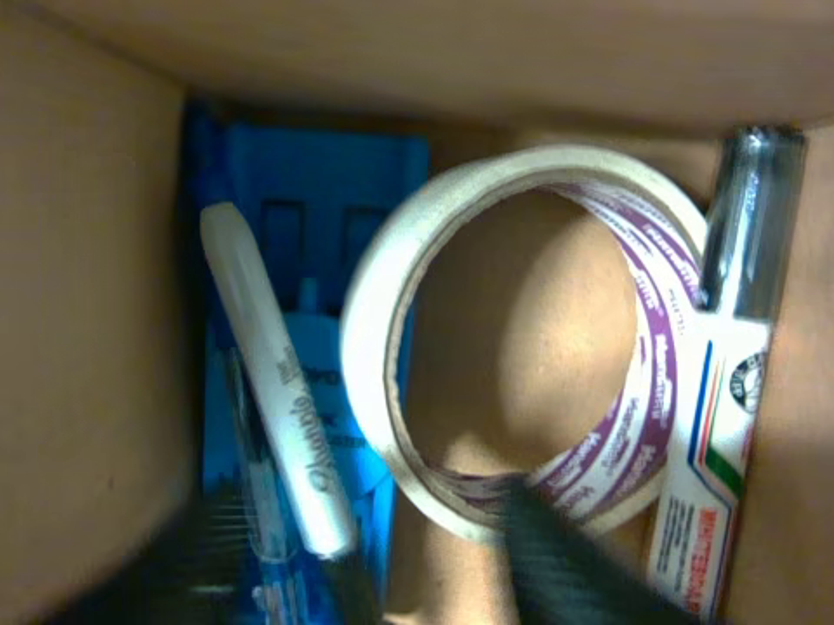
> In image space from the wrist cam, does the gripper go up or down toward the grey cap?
up
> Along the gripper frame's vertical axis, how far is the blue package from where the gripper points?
up 4.1 cm
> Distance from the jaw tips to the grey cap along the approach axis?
~4.1 cm
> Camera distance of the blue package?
~14.5 cm
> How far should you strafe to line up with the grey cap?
right 7.9 cm
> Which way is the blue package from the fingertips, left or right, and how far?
left 1.4 cm
